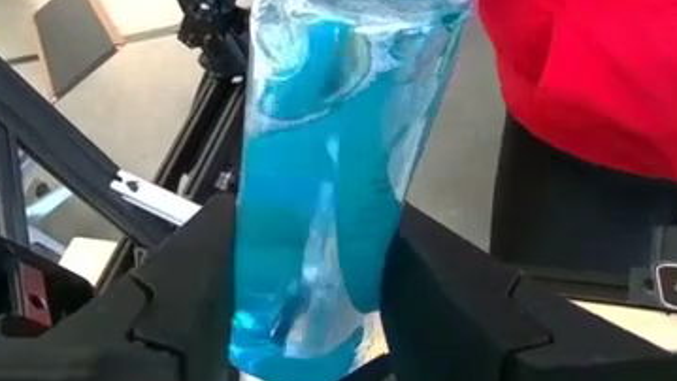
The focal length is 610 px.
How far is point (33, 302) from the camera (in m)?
0.20
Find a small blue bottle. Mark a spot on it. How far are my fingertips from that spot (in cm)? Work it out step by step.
Where the fingertips would meet: at (309, 236), depth ≈ 11.0 cm
Small blue bottle: at (355, 29), depth ≈ 7.7 cm
Forward = object depth − fingertip depth = 7.7 − 11.0 = -3.3 cm
Right of the fingertips ≈ 0.3 cm
Down from the fingertips ≈ -3.2 cm
Total distance = √(forward² + right² + down²) = √((-3.3)² + 0.3² + (-3.2)²) = 4.6 cm
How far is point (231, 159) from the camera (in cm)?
66.2
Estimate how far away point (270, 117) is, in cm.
8.7
